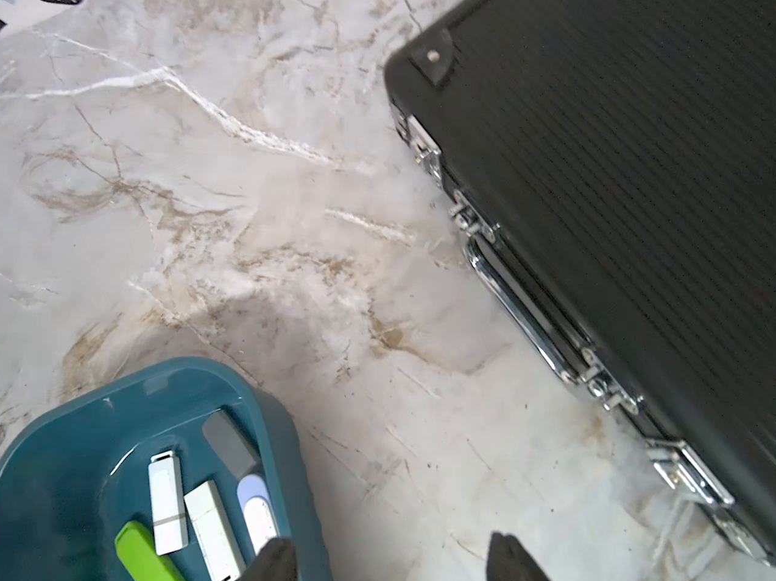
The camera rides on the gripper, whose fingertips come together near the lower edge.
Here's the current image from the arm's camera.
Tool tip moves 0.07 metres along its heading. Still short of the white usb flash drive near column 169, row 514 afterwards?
yes
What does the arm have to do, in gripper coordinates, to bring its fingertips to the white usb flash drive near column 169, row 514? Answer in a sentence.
It's 0.139 metres to the left, 0.121 metres down and 0.111 metres forward in the gripper's frame.
